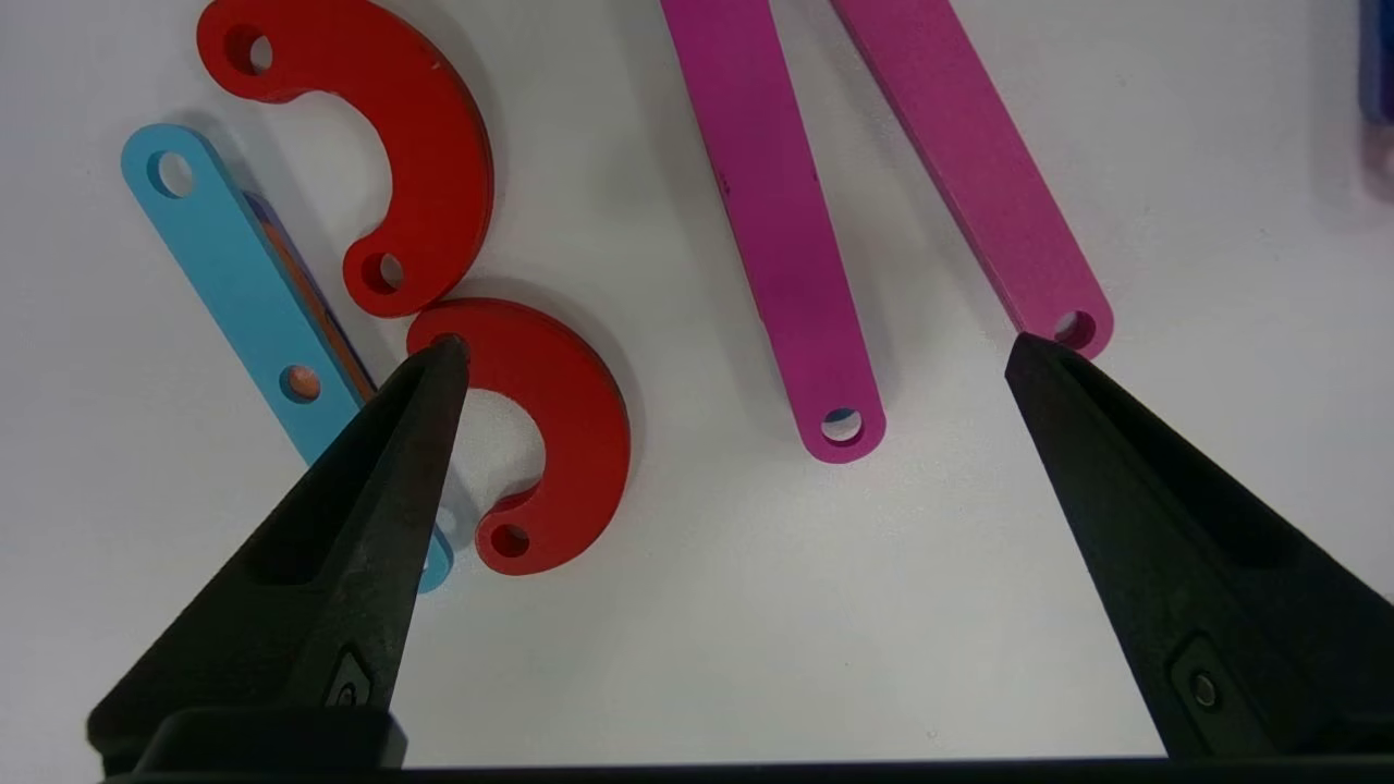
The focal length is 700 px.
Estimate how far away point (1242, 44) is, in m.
0.141
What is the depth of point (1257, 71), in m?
0.142
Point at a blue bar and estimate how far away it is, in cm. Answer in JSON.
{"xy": [234, 271], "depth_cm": 15.2}
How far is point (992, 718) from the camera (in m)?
0.195
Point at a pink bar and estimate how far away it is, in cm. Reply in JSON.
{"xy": [969, 164], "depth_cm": 14.4}
